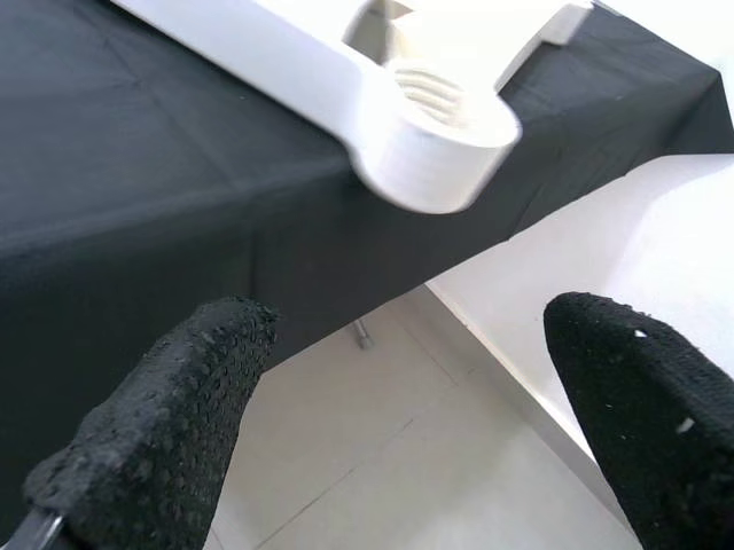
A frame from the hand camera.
For this photo, is the spot at [572, 405] or the spot at [221, 167] closer to the camera?
It's the spot at [572, 405].
Report the depth value at the spot at [242, 323]. Use centimeters. No need to be exact.
8 cm from the camera.
How long would a straight line from the spot at [242, 323] to the spot at [646, 480] be in centimeters? No need to be exact.
Roughly 7 cm in a straight line.
Find the depth of the spot at [133, 91]. Use centimeters. No need to be exact.
The spot at [133, 91] sits about 19 cm away.
